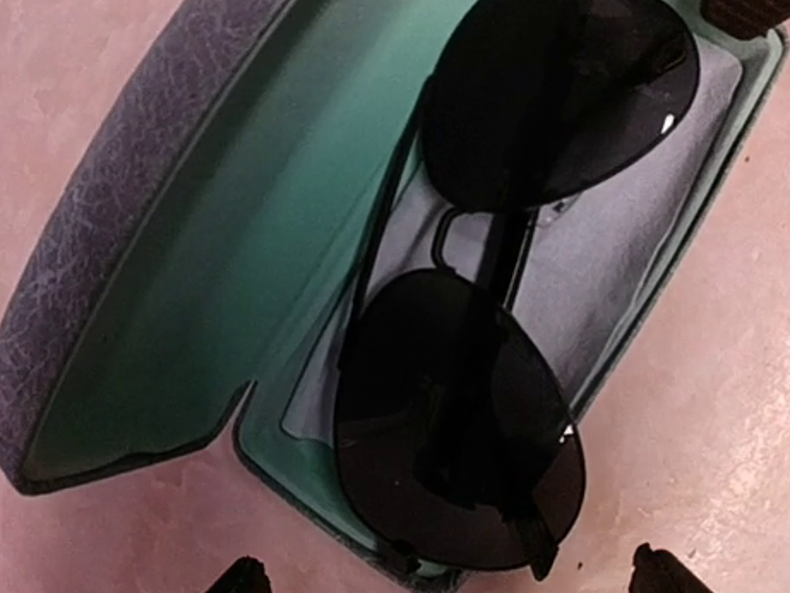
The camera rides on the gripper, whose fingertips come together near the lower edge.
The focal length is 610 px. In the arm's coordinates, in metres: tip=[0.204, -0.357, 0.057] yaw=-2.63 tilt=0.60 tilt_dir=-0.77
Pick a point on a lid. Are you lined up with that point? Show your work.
Lid: at (88, 376)
Where the gripper would land if lowered straight down: (478, 539)
Gap right in the image ≈ -0.054 m
Gap up in the image ≈ 0.036 m
Image right, in the arm's axes = (cos(yaw), sin(yaw)) = (cos(-2.63), sin(-2.63)) = (-0.872, -0.490)
Image up, in the arm's axes = (-sin(yaw), cos(yaw)) = (0.490, -0.872)
Move = gap right * image right + gap up * image up = -0.054 * (-0.872, -0.490) + 0.036 * (0.490, -0.872) = (0.065, -0.005) m
Target = tip + move = (0.204, -0.357) + (0.065, -0.005) = (0.269, -0.362) m
Length of the move = sqrt(0.065^2 + (-0.005)^2) = 0.065 m
Lined up (within 0.02 m)? 0.065 >= 0.02, so no
